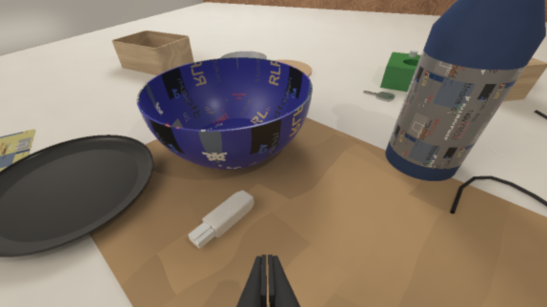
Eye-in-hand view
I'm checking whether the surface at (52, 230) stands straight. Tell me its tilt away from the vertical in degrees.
90
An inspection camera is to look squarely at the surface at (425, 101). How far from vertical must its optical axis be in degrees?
90
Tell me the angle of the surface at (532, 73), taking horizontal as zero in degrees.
90
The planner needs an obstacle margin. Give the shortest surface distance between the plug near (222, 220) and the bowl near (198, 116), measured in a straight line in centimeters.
2
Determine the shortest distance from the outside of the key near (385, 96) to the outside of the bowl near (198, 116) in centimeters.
14
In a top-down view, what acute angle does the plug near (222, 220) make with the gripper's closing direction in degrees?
48
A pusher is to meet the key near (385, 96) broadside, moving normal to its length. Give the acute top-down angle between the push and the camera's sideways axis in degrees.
55
